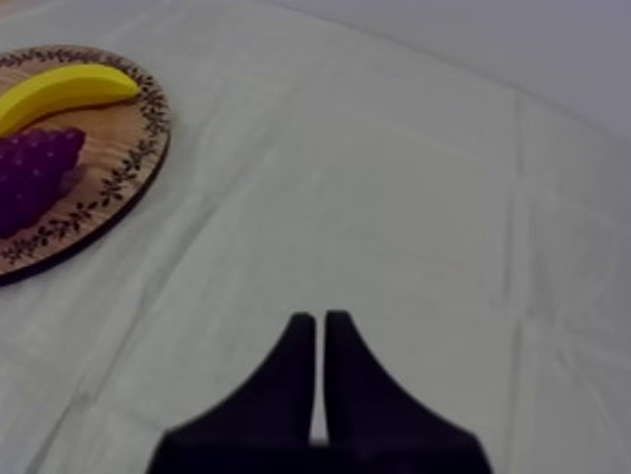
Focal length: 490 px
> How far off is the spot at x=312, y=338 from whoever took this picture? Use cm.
10.5 centimeters
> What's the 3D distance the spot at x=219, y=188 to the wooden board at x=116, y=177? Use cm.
8.2 centimeters
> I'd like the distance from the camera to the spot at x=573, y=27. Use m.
0.510 meters
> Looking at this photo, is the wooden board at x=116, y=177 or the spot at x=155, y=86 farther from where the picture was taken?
The spot at x=155, y=86
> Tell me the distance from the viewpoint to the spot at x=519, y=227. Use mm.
402 millimeters
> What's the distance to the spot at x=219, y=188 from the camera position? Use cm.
37.4 centimeters
